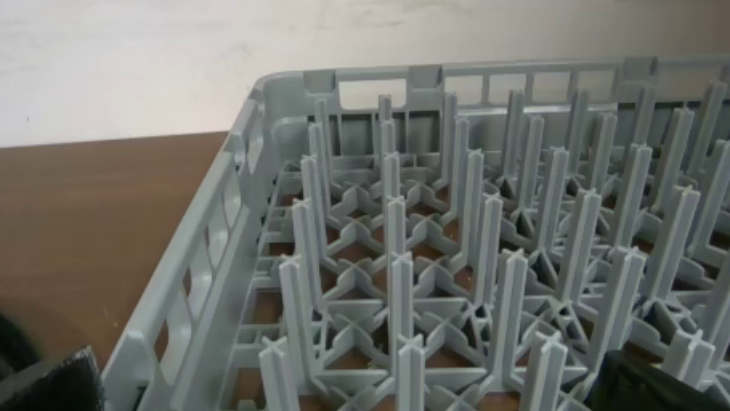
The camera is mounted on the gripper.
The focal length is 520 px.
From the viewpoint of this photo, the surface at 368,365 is 11.8 inches away.
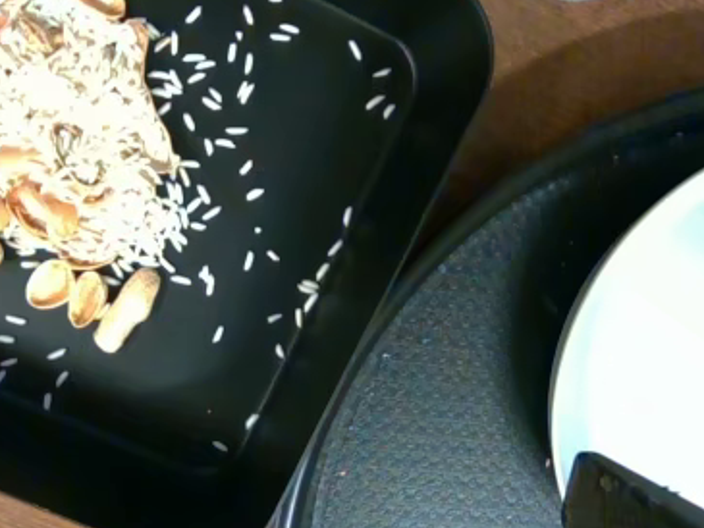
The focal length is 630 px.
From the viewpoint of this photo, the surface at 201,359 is 8.5 inches away.
